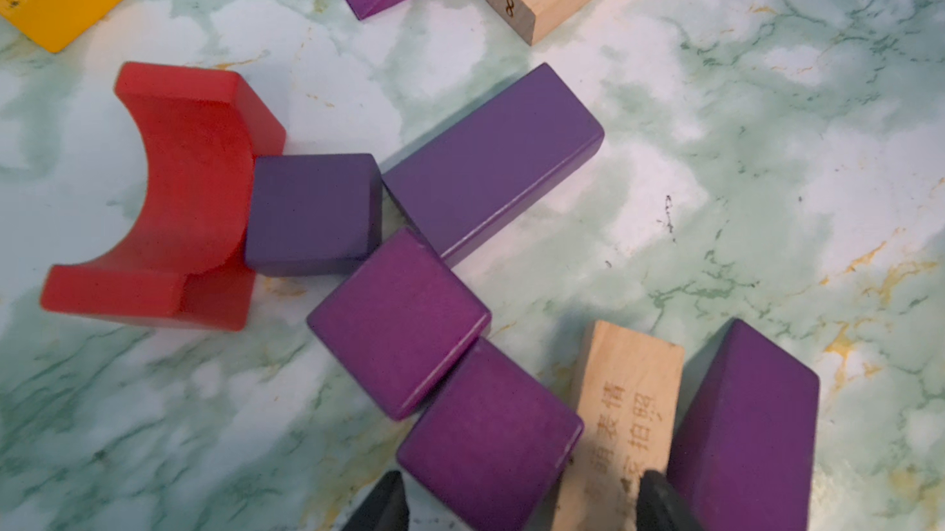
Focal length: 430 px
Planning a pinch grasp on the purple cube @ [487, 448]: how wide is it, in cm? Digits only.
3.0
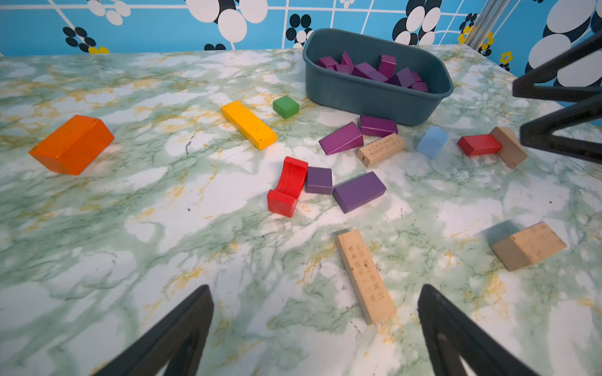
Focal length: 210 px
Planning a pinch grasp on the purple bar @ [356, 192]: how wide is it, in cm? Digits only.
3.2
